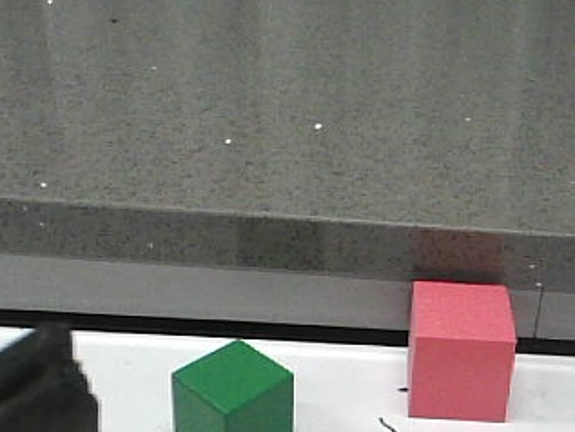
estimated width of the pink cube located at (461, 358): 60 mm
